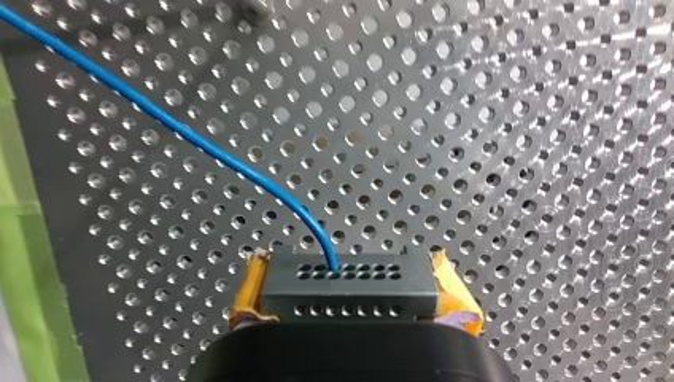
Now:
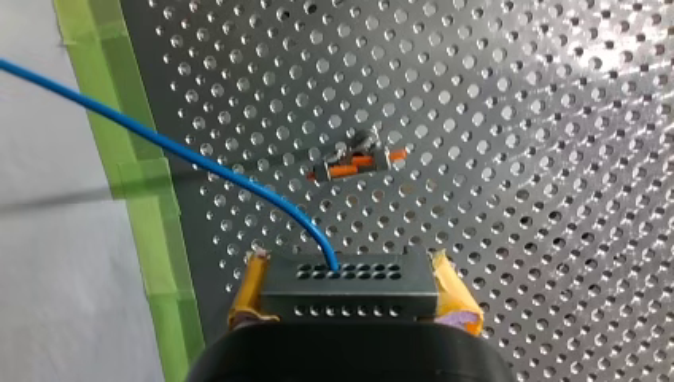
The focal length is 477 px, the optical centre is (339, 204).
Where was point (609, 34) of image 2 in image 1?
out of view
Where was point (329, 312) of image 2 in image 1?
moved
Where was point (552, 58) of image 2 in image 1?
out of view
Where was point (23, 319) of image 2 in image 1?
out of view
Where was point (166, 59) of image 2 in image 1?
out of view
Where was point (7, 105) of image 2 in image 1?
out of view
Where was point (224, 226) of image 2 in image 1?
[76, 118]
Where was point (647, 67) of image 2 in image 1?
out of view
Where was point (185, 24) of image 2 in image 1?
out of view
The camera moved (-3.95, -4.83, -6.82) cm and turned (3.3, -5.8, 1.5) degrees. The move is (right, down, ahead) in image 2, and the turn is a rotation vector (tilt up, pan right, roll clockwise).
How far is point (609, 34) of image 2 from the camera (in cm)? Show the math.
Same point in image 1: out of view, so can't triangulate
Estimated depth ~ 32.0 cm
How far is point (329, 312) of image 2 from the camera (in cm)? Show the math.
Same point in image 1: it moved, so can't triangulate
Estimated depth ~ 11.2 cm
